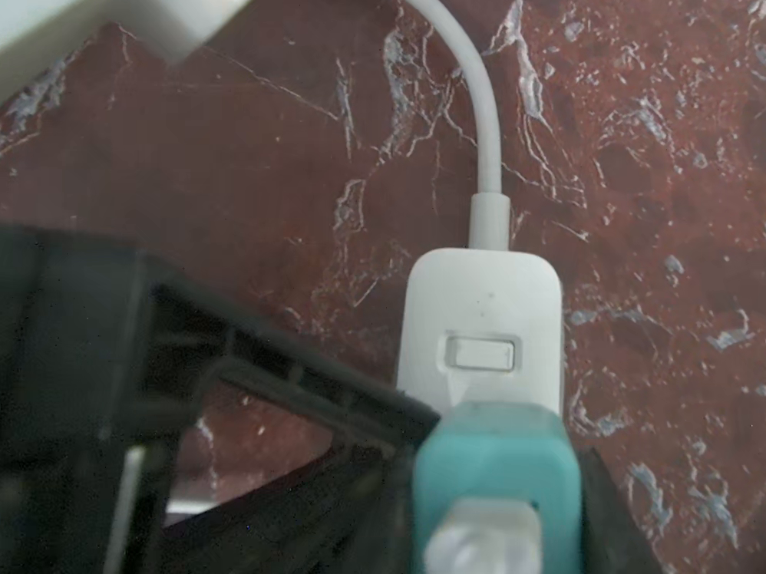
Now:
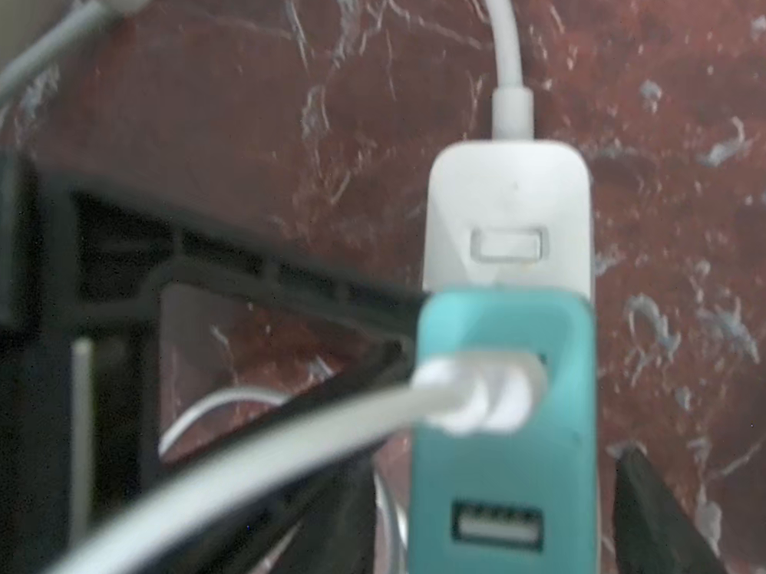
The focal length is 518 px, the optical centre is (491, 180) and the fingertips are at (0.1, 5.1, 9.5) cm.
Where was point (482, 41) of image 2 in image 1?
[528, 176]
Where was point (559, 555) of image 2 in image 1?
out of view
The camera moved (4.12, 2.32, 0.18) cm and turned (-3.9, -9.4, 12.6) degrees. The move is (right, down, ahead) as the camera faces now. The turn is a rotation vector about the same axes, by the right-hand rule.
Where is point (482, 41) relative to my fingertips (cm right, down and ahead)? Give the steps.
Same point in image 1: (528, 176)
Lens distortion: small
Corrected for the turn = (528, 176) rotated by (3.9, 9.4, -12.6) degrees = (609, 123)
Shift in x = 609 − 482 = 127 px
Pixels from centre = 609 − 491 = 118 px
Depth = (focal length × move right − pixels from centre × move ahead) / shift = (518 × 4.12 − 118 × 0.18) / 127 = (2134.16 − 21.24) / 127 = 2112.92 / 127 = 16.6 cm
Right of the camera ≈ -0.3 cm
Down from the camera ≈ -4.2 cm
Offset = (right, down, depth) − fingertips = (-0.3, -4.2, 16.6) − (0.1, 5.1, 9.5) = (-0.4, -9.3, 7.1) cm
If I closed now, would that point be between the fingertips? no
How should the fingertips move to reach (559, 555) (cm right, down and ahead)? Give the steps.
Same point in image 1: out of view, so can't triangulate
Depth by eye ≈ 8.0 cm
Right of the camera ≈ 1.1 cm
Down from the camera ≈ 5.4 cm
Offset = (right, down, depth) − fingertips = (1.1, 5.4, 8.0) − (0.1, 5.1, 9.5) = (1.0, 0.3, -1.5) cm
If I closed now, would that point be between the fingertips? yes
